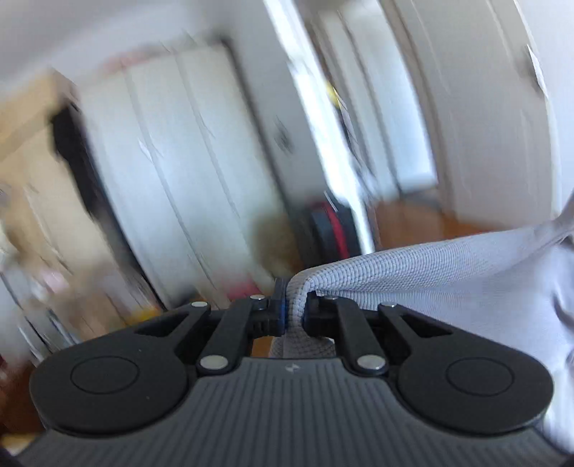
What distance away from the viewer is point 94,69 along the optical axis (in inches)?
46.99

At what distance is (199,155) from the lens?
63.78 inches

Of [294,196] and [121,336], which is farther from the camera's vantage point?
[294,196]

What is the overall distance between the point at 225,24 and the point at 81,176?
144.9 cm

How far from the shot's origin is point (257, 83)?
5.036ft

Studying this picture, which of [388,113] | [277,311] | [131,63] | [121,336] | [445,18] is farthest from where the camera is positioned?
[388,113]

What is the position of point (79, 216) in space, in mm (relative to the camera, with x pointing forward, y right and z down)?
(1371, -1425, -61)

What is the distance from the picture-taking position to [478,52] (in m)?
0.96

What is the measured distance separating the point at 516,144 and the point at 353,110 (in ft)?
5.64

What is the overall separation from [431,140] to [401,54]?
0.67 m

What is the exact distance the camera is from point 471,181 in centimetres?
142.7

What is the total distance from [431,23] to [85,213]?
2.53 meters

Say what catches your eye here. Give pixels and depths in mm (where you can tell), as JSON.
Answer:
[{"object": "grey knitted garment", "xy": [412, 273]}, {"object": "cloth stand white wardrobe doors", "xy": [186, 172], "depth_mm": 1594}]

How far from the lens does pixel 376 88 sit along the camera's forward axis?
2429mm

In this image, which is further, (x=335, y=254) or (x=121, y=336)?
(x=335, y=254)

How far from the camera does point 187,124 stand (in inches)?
61.03

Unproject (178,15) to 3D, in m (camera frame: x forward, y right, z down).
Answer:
(1.397, -0.846, -1.554)

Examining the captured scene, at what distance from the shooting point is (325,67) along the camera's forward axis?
8.045 ft
